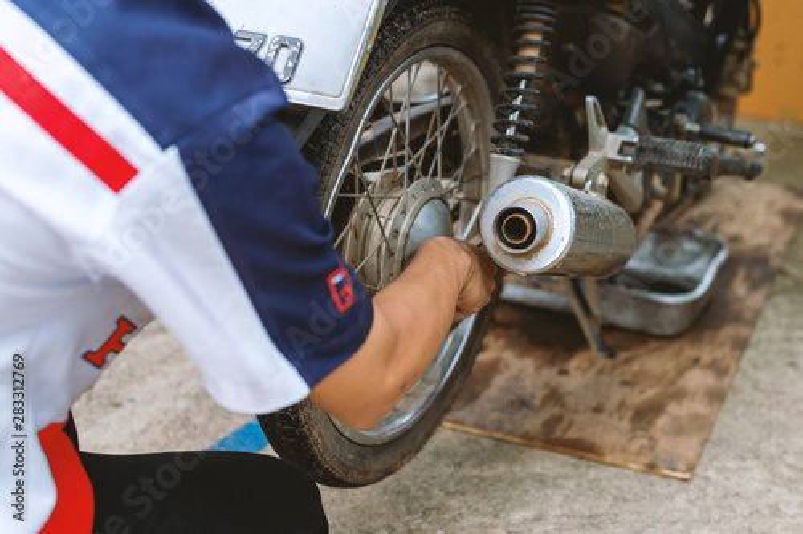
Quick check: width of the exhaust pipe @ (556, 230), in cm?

About 8.9 cm.

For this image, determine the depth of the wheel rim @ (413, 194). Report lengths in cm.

About 136.3 cm.

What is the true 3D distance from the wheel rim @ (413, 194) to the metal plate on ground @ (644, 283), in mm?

About 707 mm.

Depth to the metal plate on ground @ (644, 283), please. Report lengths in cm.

About 195.9 cm.

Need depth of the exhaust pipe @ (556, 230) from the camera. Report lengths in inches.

About 49.0 in.

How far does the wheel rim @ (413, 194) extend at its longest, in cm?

About 44.9 cm.

